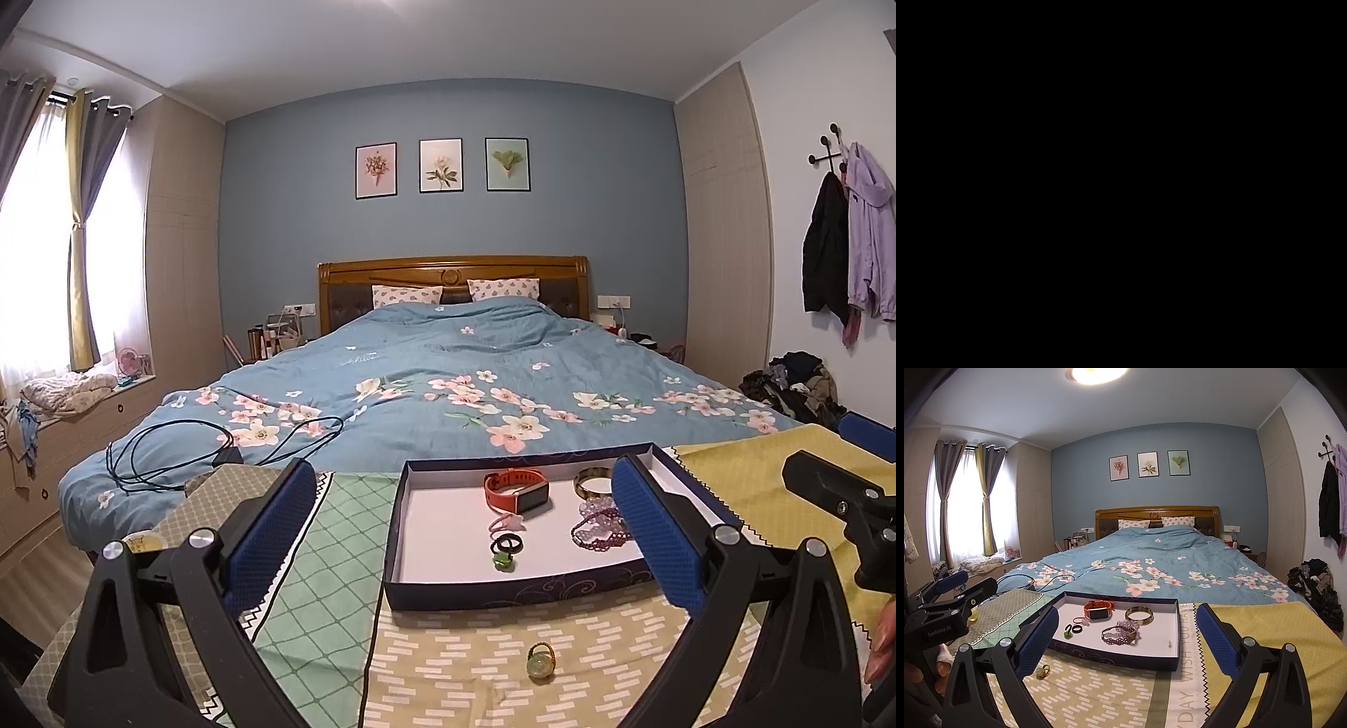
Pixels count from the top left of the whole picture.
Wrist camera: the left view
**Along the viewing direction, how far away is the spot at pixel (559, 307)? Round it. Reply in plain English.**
Looking through the camera, the spot at pixel (559, 307) is about 2.3 m away.

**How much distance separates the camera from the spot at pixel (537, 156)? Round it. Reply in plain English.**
In camera coordinates, the spot at pixel (537, 156) has a depth of 2.2 m.

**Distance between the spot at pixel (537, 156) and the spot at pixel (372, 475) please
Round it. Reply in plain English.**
The vector from the spot at pixel (537, 156) to the spot at pixel (372, 475) has a length of 2.4 m.

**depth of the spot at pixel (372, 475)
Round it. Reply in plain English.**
From the look of it, the spot at pixel (372, 475) is 0.4 m from the camera.

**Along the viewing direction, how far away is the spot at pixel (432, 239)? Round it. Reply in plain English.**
The spot at pixel (432, 239) sits 2.3 m from the camera.

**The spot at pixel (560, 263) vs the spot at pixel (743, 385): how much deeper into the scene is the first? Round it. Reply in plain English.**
The offset in depth of the spot at pixel (560, 263) relative to the spot at pixel (743, 385) is 0.8 m.

